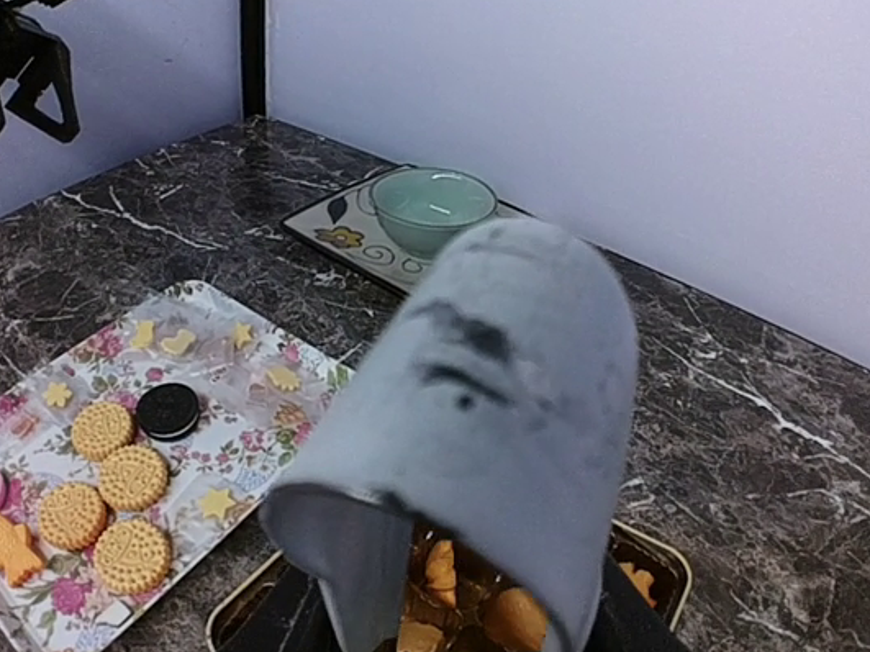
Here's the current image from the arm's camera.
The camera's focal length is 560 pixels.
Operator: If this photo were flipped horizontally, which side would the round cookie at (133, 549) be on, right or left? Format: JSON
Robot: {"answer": "right"}
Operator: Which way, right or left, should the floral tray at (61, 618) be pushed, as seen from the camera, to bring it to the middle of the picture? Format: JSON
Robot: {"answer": "right"}
